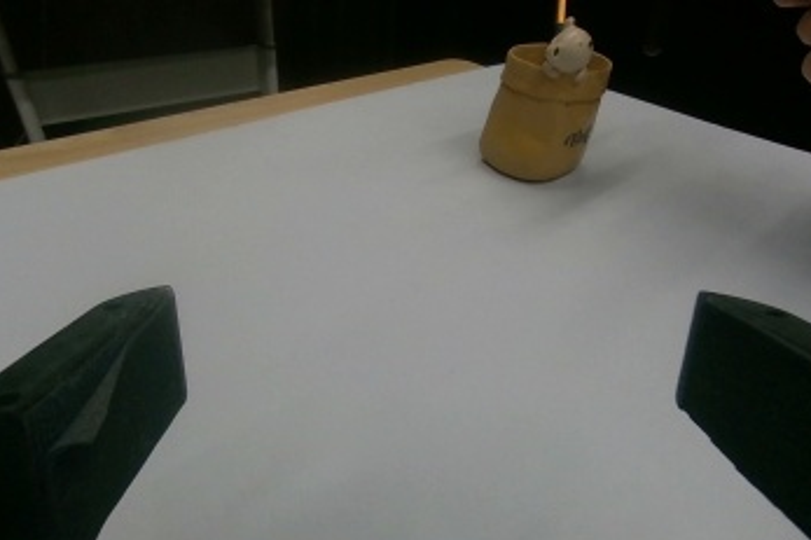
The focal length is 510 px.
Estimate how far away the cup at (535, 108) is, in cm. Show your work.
Real size ~ 7.1 cm
Opposite edges: (496, 96), (592, 127)
Apparent size = sqrt((592 - 496)**2 + (127 - 96)**2) = 101 px
Depth = focal length * real size / apparent size = 510 * 7.1 / 101 = 35.9 cm
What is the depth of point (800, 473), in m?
0.069
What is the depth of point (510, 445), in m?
0.197
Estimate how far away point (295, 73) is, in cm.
184.9
